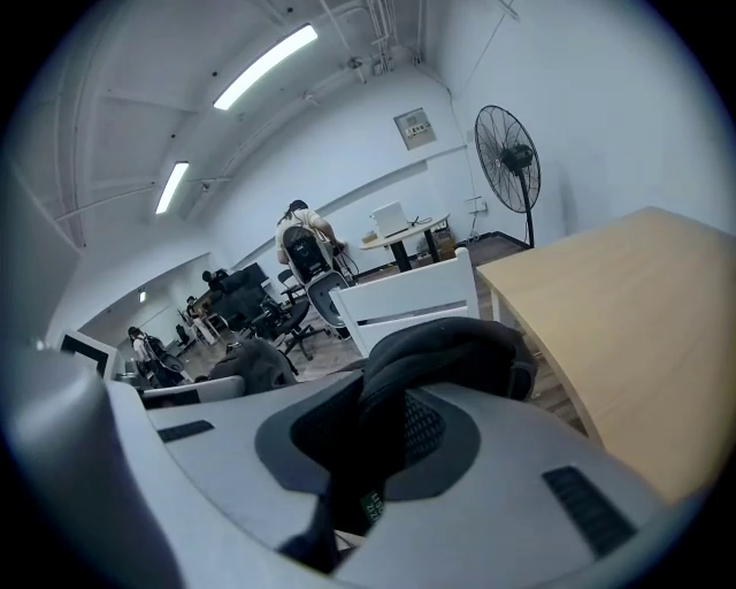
farther of point (323, 318) and point (323, 343)	point (323, 343)
camera-to-point (423, 159) distance	2.2 m
which farther point (403, 251) or point (296, 154)	point (296, 154)
